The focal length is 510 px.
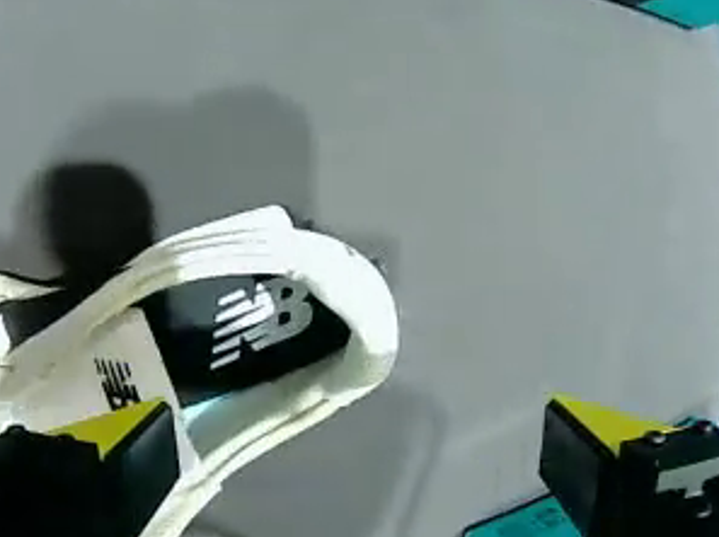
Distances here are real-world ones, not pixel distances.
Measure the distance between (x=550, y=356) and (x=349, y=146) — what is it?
206 mm

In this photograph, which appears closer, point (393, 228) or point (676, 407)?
point (393, 228)

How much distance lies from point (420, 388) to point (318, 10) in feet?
0.754

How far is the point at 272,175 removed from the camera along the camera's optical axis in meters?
0.261

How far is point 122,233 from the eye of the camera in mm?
235

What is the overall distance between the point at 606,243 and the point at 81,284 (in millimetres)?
351

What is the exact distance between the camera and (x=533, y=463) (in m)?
0.354

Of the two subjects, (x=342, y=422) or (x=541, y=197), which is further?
(x=541, y=197)

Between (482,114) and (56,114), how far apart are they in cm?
24.7

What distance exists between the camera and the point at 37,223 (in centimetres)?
21.8

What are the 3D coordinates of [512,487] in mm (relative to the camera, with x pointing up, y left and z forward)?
(-166, -113, 348)

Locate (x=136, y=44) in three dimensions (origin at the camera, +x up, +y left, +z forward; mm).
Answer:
(112, 114, 226)

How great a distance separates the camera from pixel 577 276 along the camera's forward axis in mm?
350

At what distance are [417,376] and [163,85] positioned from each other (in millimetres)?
219

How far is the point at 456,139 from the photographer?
30.0cm

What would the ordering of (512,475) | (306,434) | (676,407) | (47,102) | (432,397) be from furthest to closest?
1. (676,407)
2. (512,475)
3. (432,397)
4. (306,434)
5. (47,102)

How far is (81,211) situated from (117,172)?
0.088 feet

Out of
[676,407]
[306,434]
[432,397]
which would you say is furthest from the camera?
[676,407]

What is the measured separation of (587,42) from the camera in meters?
0.337

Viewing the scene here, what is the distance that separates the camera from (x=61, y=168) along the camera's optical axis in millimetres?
220

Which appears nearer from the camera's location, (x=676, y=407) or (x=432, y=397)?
(x=432, y=397)

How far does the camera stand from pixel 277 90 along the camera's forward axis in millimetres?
258

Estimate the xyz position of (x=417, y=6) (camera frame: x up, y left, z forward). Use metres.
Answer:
(0.159, -0.036, 0.283)
